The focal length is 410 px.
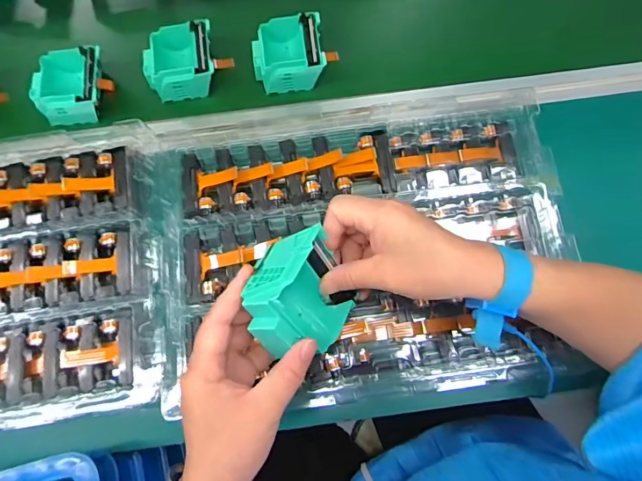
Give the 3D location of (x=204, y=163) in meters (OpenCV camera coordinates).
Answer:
(-0.116, -0.077, 0.417)

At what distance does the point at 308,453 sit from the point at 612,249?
0.592 metres

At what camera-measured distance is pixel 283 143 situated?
0.418 metres

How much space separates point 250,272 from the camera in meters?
0.291

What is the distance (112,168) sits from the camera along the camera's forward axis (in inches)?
16.54

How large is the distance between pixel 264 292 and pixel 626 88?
1.965ft

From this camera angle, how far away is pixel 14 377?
1.257 ft

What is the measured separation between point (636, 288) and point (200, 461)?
317 mm

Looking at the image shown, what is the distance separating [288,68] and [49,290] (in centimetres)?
32.8

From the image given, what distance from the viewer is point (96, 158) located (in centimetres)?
42.5

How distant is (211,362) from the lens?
267mm

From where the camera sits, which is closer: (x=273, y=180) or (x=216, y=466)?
(x=216, y=466)

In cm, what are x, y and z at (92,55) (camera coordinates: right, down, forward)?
(-25.4, -20.7, 47.1)

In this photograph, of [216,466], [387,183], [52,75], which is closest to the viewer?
[216,466]

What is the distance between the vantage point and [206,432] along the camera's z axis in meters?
0.259

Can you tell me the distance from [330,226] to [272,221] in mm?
108

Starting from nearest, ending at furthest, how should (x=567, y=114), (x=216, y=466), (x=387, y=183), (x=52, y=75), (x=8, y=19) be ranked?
1. (x=216, y=466)
2. (x=387, y=183)
3. (x=52, y=75)
4. (x=8, y=19)
5. (x=567, y=114)

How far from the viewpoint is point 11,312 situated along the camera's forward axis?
0.397 m

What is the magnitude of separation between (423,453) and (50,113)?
56.3 centimetres

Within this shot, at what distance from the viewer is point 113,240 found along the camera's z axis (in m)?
0.406

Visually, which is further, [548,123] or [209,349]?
[548,123]

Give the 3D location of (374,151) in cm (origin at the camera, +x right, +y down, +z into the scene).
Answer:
(5.3, -8.8, 40.0)
